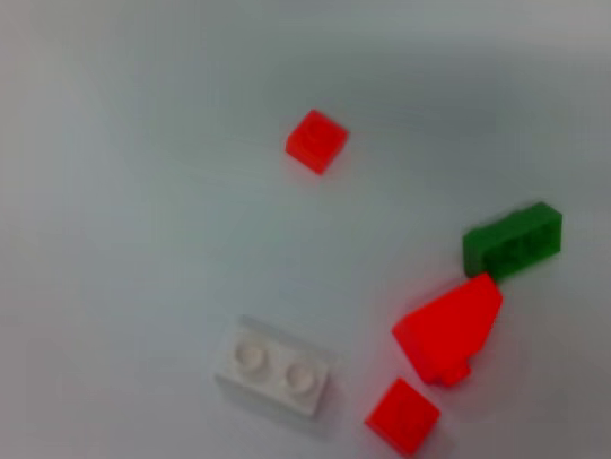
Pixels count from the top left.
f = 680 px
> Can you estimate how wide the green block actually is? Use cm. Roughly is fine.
2 cm
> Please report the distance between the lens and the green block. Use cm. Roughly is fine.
22 cm
